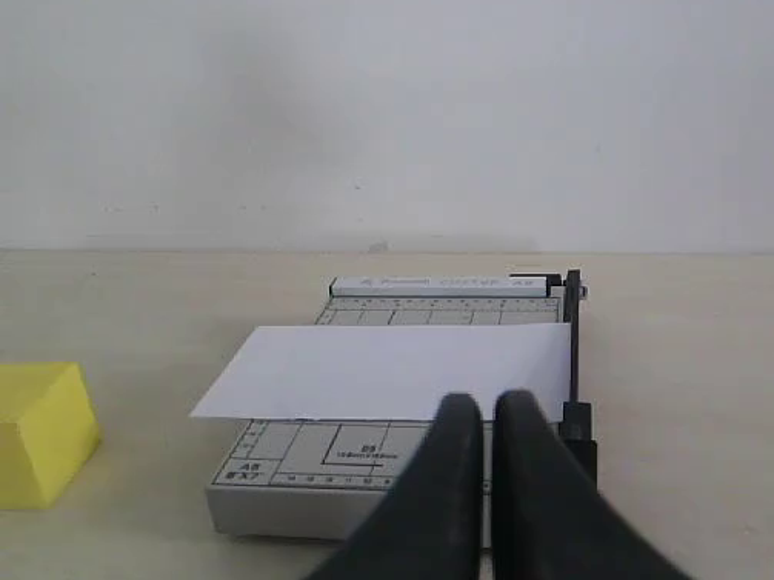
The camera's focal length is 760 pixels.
1. Suppose the picture is rotated 270 degrees counterclockwise. Is the cube at column 50, row 430 then in the top or bottom half?
top
2. For the cube at column 50, row 430 to switch to the other side of the gripper, must it move right or left in the camera's view?
right
